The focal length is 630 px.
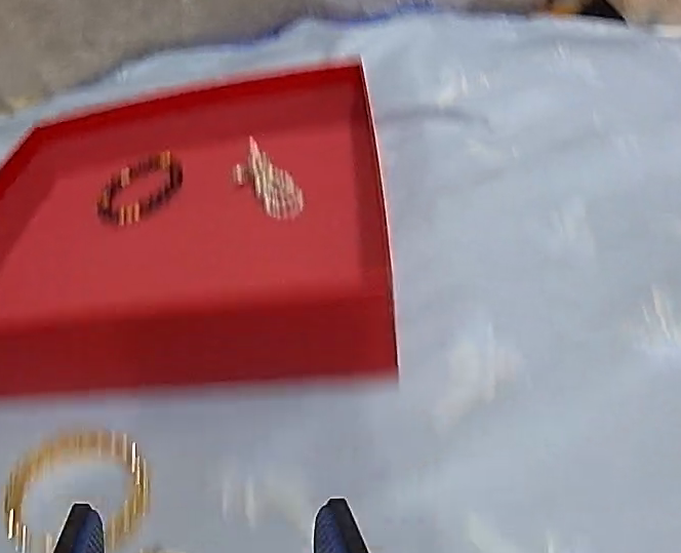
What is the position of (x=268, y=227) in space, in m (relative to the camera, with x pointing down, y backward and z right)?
(-0.027, -0.352, -0.040)

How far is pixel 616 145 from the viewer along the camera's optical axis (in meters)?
0.36

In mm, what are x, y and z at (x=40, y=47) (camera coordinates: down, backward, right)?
(-237, -551, -282)

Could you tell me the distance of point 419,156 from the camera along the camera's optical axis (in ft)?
1.27

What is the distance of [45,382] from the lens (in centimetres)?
25.3

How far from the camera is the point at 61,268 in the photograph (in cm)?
35.0

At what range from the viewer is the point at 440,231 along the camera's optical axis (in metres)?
0.32

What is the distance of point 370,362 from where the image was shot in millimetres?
243

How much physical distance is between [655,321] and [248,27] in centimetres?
43.6

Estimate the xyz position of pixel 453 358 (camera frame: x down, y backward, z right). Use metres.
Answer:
(0.032, -0.256, 0.047)

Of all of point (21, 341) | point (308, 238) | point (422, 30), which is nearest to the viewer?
point (21, 341)

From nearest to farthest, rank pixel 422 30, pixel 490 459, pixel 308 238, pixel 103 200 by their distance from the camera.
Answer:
pixel 490 459 < pixel 308 238 < pixel 103 200 < pixel 422 30

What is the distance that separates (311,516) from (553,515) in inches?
3.26

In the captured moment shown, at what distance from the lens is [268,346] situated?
23.8cm

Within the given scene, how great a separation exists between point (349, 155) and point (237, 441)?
0.739 feet

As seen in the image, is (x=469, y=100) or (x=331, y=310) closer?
(x=331, y=310)

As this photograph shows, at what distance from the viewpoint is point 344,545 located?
9.9 centimetres

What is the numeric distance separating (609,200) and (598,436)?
6.45 inches

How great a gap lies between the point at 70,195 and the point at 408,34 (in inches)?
10.98

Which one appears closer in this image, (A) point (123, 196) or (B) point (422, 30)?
(A) point (123, 196)

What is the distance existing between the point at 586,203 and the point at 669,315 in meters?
0.09

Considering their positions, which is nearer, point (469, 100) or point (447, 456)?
point (447, 456)

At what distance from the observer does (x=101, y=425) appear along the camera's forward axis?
0.810ft
